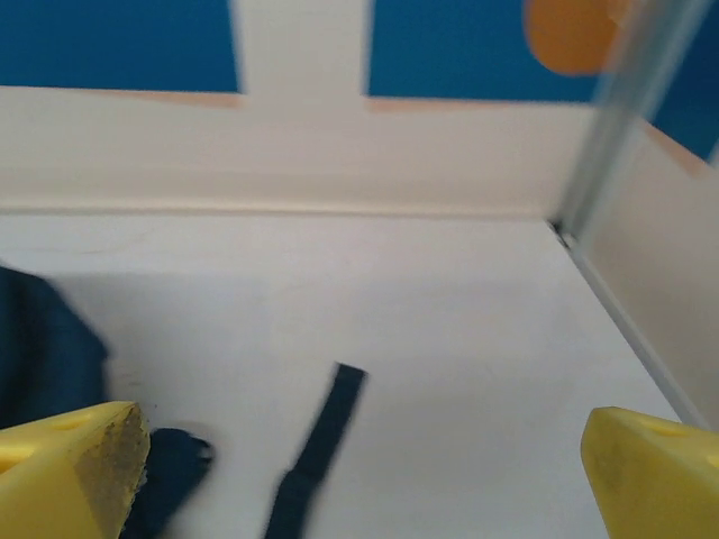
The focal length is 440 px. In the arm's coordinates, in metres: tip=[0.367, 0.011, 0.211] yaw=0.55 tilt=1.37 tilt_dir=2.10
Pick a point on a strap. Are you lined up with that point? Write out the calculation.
Strap: at (300, 482)
Going straight down, the gripper lands: below the image
Gap right in the image ≈ -0.025 m
Gap up in the image ≈ 0.079 m
Image right, in the arm's axes = (cos(yaw), sin(yaw)) = (cos(0.55), sin(0.55)) = (0.853, 0.523)
Image up, in the arm's axes = (-sin(yaw), cos(yaw)) = (-0.523, 0.853)
Move = gap right · image right + gap up · image up = -0.025 · (0.853, 0.523) + 0.079 · (-0.523, 0.853) = (-0.063, 0.054) m
Target = tip + move = (0.367, 0.011) + (-0.063, 0.054) = (0.304, 0.065) m
Distance to move = √((-0.063)² + 0.054²) = 0.083 m
Lined up (within 0.02 m)? 0.083 ≥ 0.02, so no
